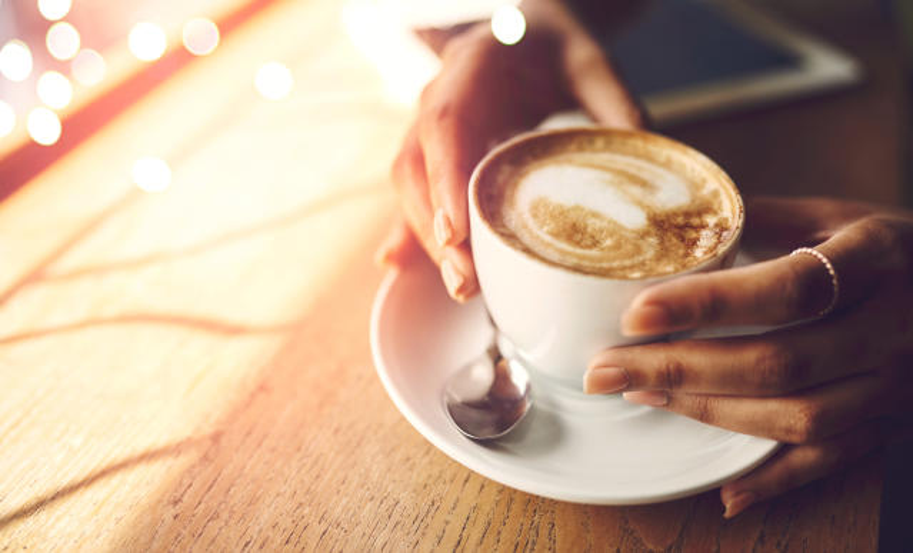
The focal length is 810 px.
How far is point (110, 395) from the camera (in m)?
0.28
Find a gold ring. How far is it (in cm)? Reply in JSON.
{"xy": [829, 272], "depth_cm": 26.6}
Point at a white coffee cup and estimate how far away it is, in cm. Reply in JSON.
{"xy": [560, 293], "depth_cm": 25.8}
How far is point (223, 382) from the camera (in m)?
0.29
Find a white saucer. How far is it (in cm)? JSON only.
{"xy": [555, 422], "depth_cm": 27.5}
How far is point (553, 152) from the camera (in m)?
0.32
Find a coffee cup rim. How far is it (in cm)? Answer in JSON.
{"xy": [616, 132], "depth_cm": 32.8}
